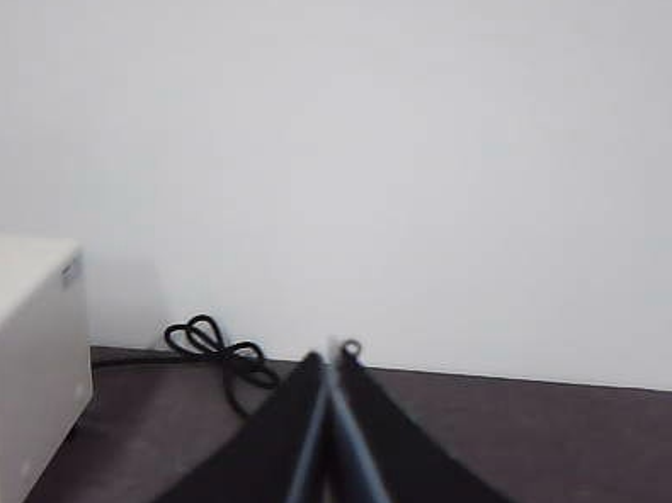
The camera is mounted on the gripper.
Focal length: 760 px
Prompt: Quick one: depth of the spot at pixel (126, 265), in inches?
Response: about 35.8 inches

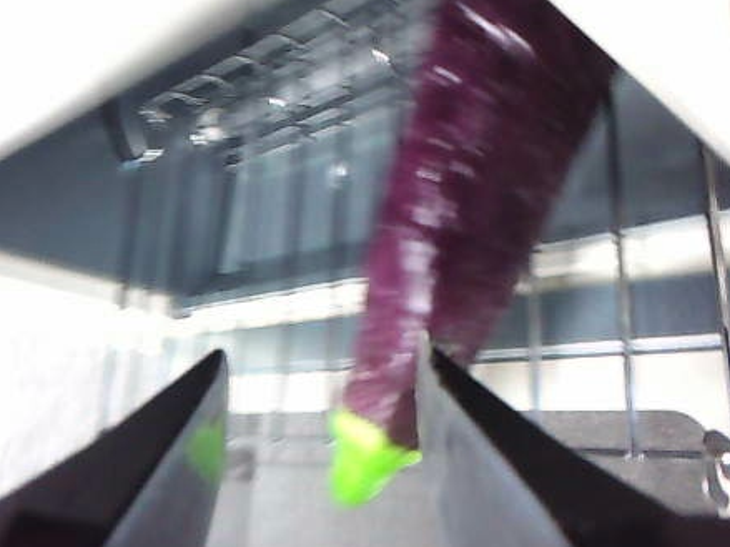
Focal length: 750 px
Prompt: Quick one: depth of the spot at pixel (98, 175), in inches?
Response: about 13.3 inches

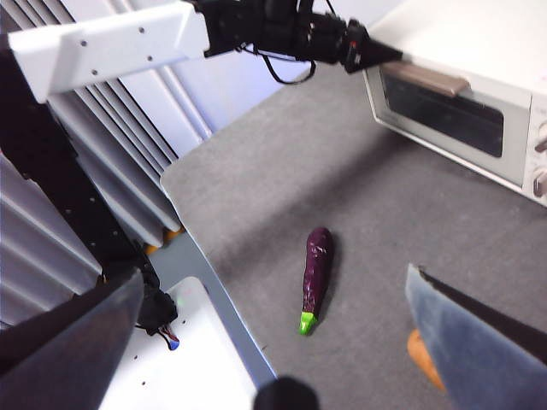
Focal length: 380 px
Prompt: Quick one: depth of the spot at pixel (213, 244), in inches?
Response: about 28.3 inches

